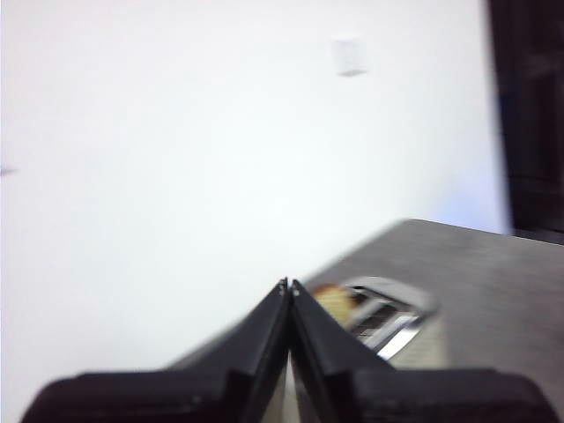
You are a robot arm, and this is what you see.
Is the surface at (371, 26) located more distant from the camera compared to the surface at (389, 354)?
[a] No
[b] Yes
b
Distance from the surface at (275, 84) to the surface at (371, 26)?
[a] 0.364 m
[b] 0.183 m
a
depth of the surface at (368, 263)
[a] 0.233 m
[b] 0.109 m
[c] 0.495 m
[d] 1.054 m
d
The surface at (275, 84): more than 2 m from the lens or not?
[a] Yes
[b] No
b
